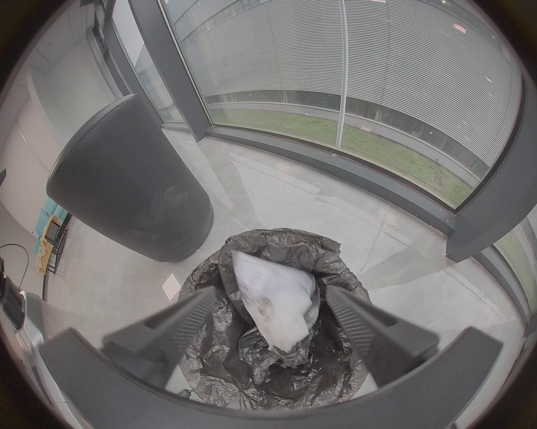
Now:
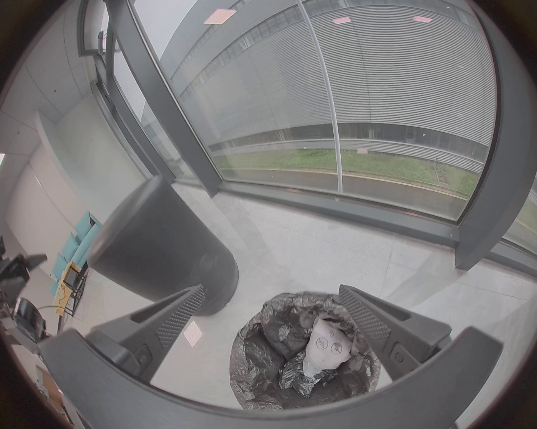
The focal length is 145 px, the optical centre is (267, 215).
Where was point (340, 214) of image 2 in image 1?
[334, 171]
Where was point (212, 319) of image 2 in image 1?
[179, 266]
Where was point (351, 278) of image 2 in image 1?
[337, 237]
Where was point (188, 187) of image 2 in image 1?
[175, 132]
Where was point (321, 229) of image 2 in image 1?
[311, 182]
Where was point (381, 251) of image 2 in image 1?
[372, 217]
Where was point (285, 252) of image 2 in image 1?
[268, 200]
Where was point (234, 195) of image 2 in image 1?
[222, 140]
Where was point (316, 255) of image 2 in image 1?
[301, 208]
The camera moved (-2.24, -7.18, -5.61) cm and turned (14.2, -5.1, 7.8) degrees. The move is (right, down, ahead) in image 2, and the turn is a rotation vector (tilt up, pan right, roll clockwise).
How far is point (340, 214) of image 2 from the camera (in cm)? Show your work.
In image 1: (334, 171)
Lens distortion: too large to triangulate
Depth by eye ≈ 55.1 cm
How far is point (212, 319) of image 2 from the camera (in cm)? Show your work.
In image 1: (179, 266)
Lens distortion: too large to triangulate
Depth by eye ≈ 44.4 cm
